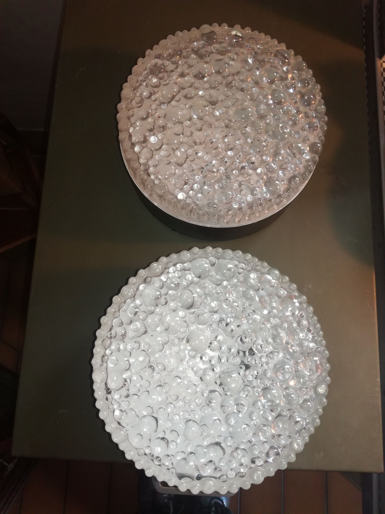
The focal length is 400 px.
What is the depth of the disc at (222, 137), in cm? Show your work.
Opposite edges: (117, 125), (326, 125)
True span ≈ 31.4 cm
Span in the image = 326 − 117 = 209 px
Distance from the camera = focal length × true span ÷ span in the image = 400 × 31.4 ÷ 209 = 60.1 cm
